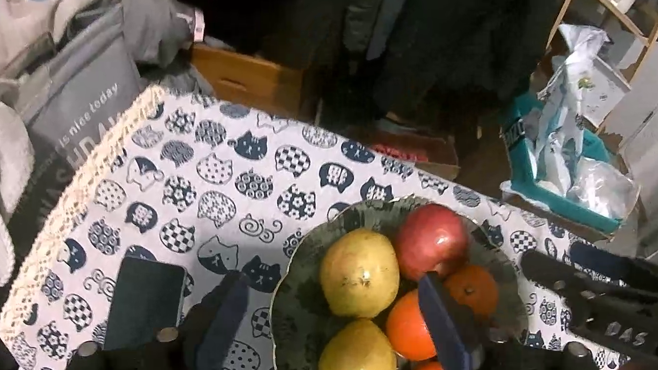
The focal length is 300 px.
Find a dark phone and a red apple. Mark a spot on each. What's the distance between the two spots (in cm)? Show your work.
Dark phone: pixel (147, 300), depth ~ 23.2 cm
Red apple: pixel (431, 240), depth ~ 23.7 cm
Offset across the image ~ 26.3 cm
Depth offset = 23.7 - 23.2 = 0.5 cm
Distance = sqrt(offset across the image**2 + depth offset**2) = sqrt(26.3**2 + 0.5**2) = 26.3 cm
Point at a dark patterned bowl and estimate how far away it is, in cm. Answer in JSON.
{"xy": [301, 306], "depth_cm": 27.3}
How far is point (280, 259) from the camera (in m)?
0.294
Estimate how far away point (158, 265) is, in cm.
25.5
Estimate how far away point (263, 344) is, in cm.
24.6
